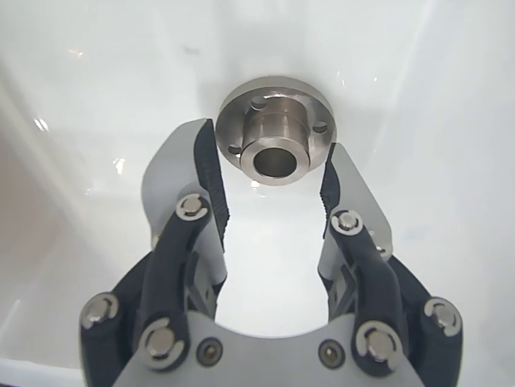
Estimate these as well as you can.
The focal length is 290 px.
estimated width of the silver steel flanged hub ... 5.2 cm
